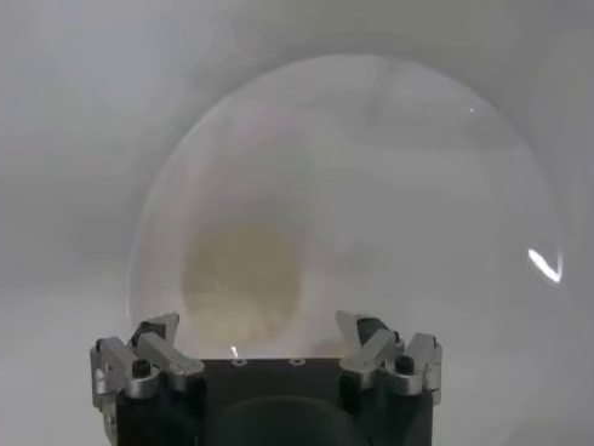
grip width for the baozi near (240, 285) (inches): 3
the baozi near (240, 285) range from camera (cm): 27
